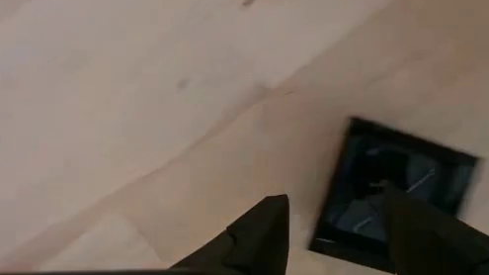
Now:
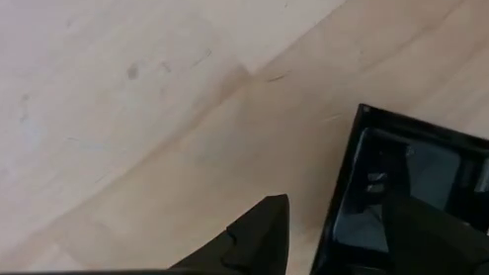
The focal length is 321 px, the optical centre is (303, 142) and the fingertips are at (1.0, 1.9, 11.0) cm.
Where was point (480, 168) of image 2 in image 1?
[452, 172]
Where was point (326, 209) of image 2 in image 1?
[323, 200]
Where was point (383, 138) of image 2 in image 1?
[371, 144]
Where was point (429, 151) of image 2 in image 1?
[409, 156]
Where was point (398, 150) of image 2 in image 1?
[383, 154]
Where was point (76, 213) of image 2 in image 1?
[131, 189]
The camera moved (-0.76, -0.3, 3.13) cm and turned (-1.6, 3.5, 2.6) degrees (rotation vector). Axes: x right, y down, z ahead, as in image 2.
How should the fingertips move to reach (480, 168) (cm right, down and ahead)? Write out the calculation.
Same point in image 1: (452, 172)
Lens distortion: small
With the camera's turn undone = (452, 172) rotated by (1.6, -3.5, -2.6) degrees = (430, 156)
Shift in x = 430 - 480 = -50 px
Pixels from centre = 430 - 303 = 127 px
Depth = (focal length * move right - pixels from centre * move ahead) / shift = (321 * (-0.76) - 127 * 3.13) / (-50) = (-243.96 - 397.51) / (-50) = -641.47 / (-50) = 12.8 cm
Right of the camera = (x - centre x) * depth / focal length = (480 - 303) * 12.8 / 321 = 7.1 cm
Down from the camera = (y - centre y) * depth / focal length = (168 - 142) * 12.8 / 321 = 1.0 cm
From the fingertips = (right, down, depth) - fingertips = (7.1, 1.0, 12.8) - (1.0, 1.9, 11.0) = (6.1, -0.9, 1.8) cm
Is that point where the fingertips would close? no
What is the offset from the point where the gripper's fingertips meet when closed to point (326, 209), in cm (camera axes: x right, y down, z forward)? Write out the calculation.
Same point in image 1: (323, 200)
Lens distortion: small
With the camera's turn undone = (323, 200) rotated by (1.6, -3.5, -2.6) degrees = (306, 190)
Shift in x = 306 - 326 = -20 px
Pixels from centre = 306 - 303 = 3 px
Depth = (focal length * move right - pixels from centre * move ahead) / shift = (321 * (-0.76) - 3 * 3.13) / (-20) = (-243.96 - 9.39) / (-20) = -253.35 / (-20) = 12.7 cm
Right of the camera = (x - centre x) * depth / focal length = (326 - 303) * 12.7 / 321 = 0.9 cm
Down from the camera = (y - centre y) * depth / focal length = (209 - 142) * 12.7 / 321 = 2.7 cm
From the fingertips = (right, down, depth) - fingertips = (0.9, 2.7, 12.7) - (1.0, 1.9, 11.0) = (-0.1, 0.8, 1.7) cm
Is that point where the fingertips would close? maybe
